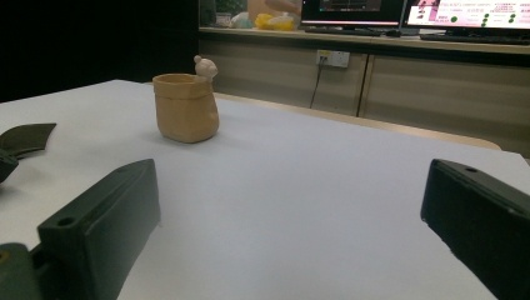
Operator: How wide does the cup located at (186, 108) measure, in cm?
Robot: 7.6cm
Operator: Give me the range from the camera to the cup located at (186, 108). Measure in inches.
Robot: 13.3in
